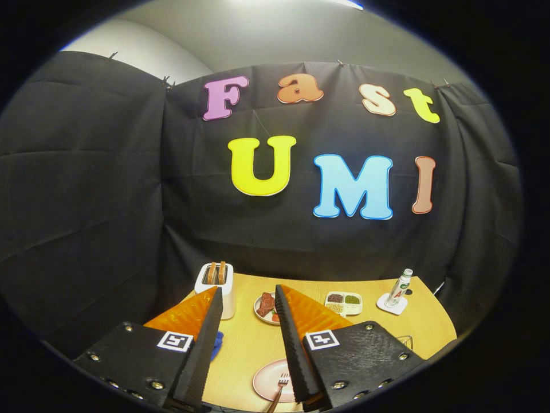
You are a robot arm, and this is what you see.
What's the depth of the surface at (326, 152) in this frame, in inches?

29.9 inches

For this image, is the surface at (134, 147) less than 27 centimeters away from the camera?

No

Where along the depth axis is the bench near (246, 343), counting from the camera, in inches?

16.0 inches

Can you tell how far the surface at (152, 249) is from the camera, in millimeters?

772 millimeters

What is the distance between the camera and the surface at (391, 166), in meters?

0.721 meters

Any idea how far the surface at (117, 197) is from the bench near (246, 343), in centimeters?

79.5 centimeters

